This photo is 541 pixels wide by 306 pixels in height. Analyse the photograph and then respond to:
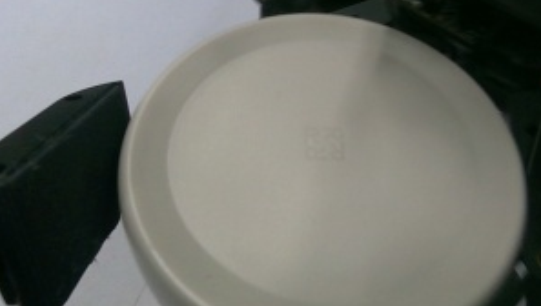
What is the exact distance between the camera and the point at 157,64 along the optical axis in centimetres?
30.4

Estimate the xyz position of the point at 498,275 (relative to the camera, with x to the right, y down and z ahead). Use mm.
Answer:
(38, 20, 63)

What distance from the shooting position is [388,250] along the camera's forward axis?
0.07m

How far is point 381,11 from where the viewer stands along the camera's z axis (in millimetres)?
130

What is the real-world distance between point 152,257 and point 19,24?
13.26 inches

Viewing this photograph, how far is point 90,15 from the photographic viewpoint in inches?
13.05

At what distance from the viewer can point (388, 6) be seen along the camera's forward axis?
4.95 inches

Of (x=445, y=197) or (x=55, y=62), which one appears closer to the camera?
(x=445, y=197)

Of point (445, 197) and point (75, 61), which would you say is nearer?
point (445, 197)

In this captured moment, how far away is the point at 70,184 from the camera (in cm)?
7.2

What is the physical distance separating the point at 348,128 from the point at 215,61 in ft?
0.11

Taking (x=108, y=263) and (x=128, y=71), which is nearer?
(x=108, y=263)

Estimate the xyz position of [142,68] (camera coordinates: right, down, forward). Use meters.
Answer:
(-0.094, -0.063, 0.302)

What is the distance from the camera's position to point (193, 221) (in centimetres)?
7.2

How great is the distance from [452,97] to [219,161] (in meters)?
0.05

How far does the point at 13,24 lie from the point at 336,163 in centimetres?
34.7

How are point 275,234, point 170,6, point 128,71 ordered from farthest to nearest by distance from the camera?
point 170,6 > point 128,71 > point 275,234

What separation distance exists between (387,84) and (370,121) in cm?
1.1

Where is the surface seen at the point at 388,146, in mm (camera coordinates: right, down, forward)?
(24, -1, 77)

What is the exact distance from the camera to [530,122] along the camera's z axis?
109 millimetres

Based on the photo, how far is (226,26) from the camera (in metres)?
0.32

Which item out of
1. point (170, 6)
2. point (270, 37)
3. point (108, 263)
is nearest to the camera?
point (270, 37)
